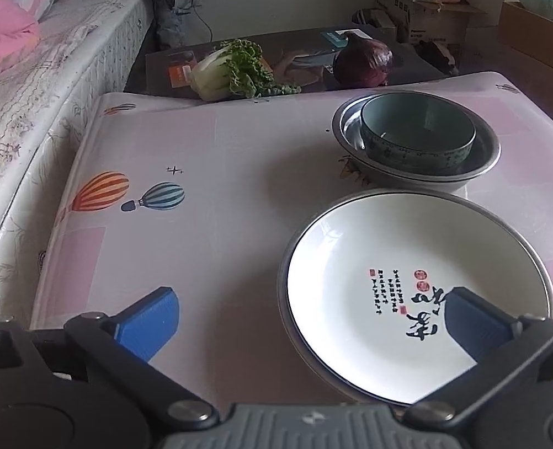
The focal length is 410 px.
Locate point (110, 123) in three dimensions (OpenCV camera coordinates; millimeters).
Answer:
(-228, -132, 516)

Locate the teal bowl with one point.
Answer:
(419, 140)

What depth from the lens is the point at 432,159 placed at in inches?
13.46

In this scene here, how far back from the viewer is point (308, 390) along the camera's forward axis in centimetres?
25.4

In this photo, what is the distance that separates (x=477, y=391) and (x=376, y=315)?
22.0cm

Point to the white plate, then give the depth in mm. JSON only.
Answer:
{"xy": [419, 292], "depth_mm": 289}

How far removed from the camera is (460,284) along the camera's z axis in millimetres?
294

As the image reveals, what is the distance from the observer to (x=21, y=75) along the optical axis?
0.549 m

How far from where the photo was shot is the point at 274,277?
324mm

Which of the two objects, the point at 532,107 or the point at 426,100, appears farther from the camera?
the point at 532,107

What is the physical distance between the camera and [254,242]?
35.1 centimetres

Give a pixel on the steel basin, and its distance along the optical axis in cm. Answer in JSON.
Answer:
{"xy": [487, 149], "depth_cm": 36.4}

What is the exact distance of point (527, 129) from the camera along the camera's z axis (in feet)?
1.534

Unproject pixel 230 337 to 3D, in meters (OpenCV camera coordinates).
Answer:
(-0.033, 0.081, 0.286)

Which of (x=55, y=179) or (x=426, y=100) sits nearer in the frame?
(x=426, y=100)

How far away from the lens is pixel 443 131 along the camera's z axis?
39.4 centimetres

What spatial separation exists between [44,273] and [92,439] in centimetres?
35.3

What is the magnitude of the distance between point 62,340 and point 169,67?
76.6 centimetres

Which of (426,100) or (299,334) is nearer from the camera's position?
(299,334)

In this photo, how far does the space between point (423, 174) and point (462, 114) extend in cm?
9.9
